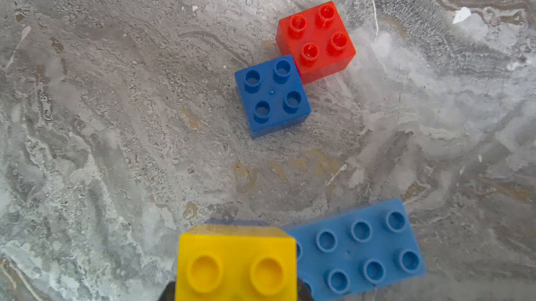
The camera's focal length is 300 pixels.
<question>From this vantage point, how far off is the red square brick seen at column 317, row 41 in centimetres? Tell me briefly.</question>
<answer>16.1cm, roughly.</answer>
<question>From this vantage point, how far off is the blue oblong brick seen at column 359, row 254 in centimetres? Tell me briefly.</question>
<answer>13.9cm, roughly.</answer>
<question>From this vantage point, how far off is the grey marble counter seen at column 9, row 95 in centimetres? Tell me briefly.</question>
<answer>18.2cm, roughly.</answer>
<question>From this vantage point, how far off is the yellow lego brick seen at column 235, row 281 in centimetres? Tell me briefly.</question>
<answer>7.8cm, roughly.</answer>
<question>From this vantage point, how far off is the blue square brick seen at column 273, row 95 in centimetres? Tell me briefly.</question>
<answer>15.6cm, roughly.</answer>
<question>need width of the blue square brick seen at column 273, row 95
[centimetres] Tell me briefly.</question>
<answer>Approximately 3.2cm.</answer>
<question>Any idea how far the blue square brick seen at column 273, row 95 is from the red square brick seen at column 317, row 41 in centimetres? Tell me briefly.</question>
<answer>Roughly 3.7cm in a straight line.</answer>
